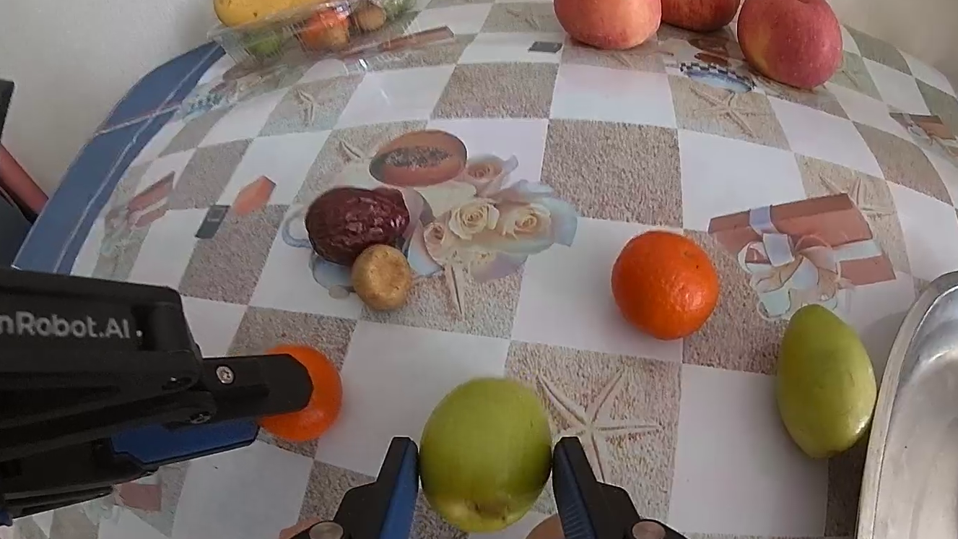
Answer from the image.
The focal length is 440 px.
Query: If the image is given a quarter turn clockwise, would the small brown fruit near column 380, row 274 end up above or below the green fruit near column 826, row 379?
Result: above
Query: If the gripper traveled in a straight line from the camera to each object, which trip would be longer, the green fruit near column 826, row 379 or the small brown fruit near column 380, row 274?
Result: the small brown fruit
Query: Reading the picture like a line of English text, which of the small brown fruit near column 380, row 274 or the green fruit near column 826, row 379 would you reach last?
Result: the green fruit
Query: If a robot cleared objects in order of distance from the camera, farthest first, would the green fruit near column 826, row 379 be cleared before the small brown fruit near column 380, row 274?
Result: no
